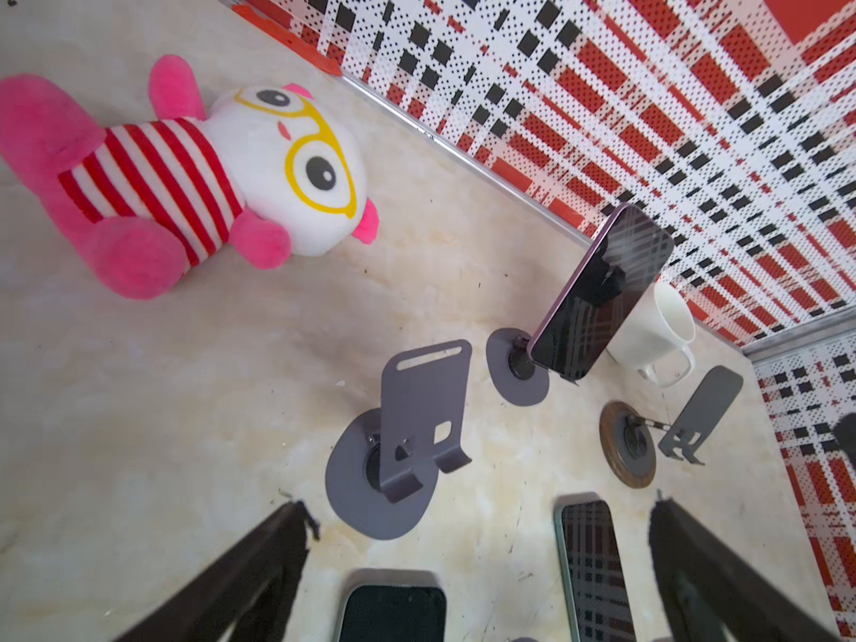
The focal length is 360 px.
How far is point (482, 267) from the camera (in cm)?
42.2
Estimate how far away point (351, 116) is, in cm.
40.3
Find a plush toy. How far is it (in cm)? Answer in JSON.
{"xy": [251, 177], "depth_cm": 23.4}
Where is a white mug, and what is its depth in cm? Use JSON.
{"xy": [658, 328], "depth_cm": 43.4}
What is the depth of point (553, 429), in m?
0.383
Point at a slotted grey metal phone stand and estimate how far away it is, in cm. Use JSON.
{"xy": [387, 460], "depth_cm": 20.5}
